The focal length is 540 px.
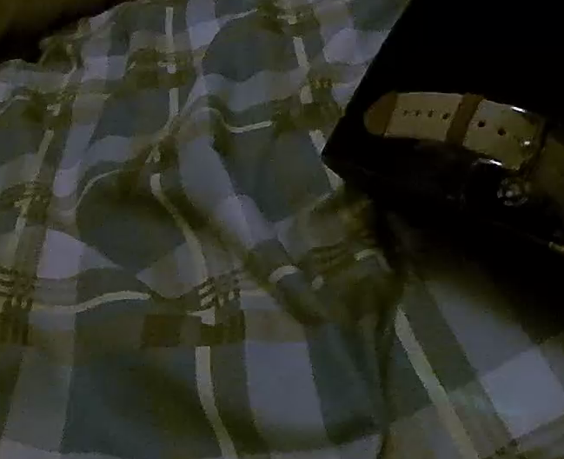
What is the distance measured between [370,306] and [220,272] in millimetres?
59

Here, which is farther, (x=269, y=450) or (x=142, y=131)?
(x=142, y=131)

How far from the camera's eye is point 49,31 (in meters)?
0.44

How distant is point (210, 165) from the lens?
21.1 cm

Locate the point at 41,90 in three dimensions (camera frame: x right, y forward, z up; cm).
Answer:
(-16.7, 33.7, 10.0)

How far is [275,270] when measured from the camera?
18.1 centimetres

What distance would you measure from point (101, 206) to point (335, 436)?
15.7 centimetres

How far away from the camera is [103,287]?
0.20m

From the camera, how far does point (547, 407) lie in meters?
0.13

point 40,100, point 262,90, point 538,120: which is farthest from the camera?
point 40,100

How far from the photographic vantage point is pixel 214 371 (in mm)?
161

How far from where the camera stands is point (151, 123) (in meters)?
0.28

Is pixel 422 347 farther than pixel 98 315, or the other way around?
pixel 98 315

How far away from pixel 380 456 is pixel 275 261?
0.07 metres

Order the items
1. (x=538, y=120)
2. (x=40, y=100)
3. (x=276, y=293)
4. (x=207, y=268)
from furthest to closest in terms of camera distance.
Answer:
(x=40, y=100), (x=207, y=268), (x=276, y=293), (x=538, y=120)

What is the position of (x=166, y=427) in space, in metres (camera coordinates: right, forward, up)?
(-0.038, 0.159, -0.062)

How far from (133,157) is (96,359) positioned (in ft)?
0.38

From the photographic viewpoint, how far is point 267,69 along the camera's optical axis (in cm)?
27.4

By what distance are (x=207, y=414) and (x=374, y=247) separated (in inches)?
3.25

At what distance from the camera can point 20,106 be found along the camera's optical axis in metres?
0.32

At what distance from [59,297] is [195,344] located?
0.07 meters

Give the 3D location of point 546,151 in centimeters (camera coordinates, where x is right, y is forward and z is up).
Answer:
(7.2, 13.5, 2.4)

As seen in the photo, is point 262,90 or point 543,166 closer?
point 543,166
